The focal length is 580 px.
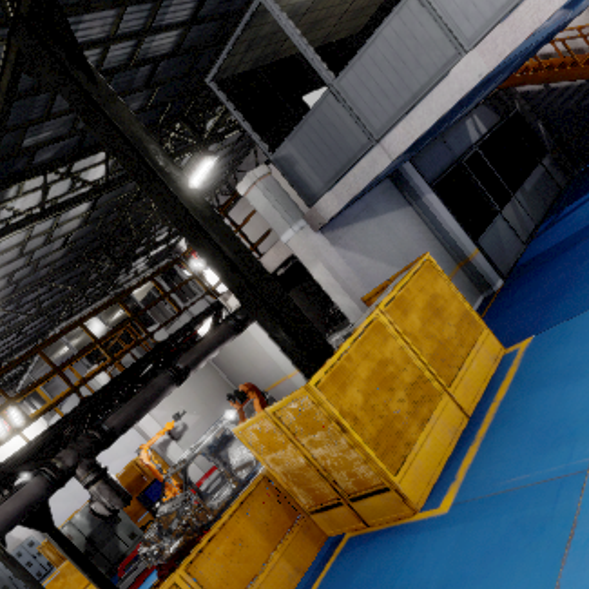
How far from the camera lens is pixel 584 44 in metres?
17.7

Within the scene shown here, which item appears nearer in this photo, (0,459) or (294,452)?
(294,452)

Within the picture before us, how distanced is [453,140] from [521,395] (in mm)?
9721

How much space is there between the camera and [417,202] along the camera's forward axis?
14.0 meters

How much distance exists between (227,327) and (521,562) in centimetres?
903

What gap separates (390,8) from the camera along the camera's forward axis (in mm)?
20477

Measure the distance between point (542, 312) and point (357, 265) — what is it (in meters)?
3.75

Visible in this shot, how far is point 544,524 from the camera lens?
206 inches

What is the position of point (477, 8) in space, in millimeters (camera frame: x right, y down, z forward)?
(2533, -3857, 8109)

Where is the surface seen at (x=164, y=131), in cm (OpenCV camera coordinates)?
(-375, -472, 1803)

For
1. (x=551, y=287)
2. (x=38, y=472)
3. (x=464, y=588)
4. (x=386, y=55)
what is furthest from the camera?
(x=551, y=287)

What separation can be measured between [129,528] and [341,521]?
13038mm

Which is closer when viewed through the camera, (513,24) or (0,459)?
(513,24)

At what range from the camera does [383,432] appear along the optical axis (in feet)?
24.9

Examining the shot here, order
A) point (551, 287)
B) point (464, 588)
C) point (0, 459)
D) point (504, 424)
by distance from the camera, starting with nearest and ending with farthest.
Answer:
point (464, 588) < point (504, 424) < point (551, 287) < point (0, 459)

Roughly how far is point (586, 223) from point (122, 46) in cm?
1080

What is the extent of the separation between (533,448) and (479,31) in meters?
5.70

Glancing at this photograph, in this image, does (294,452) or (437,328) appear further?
(437,328)

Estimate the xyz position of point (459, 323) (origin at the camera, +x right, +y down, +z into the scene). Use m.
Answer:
(2.83, 0.52, 9.63)

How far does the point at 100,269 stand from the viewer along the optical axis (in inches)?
1021

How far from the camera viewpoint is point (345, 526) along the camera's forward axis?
27.2 ft

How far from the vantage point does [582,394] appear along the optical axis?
6802 mm

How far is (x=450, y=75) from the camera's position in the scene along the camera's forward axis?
8.67 meters
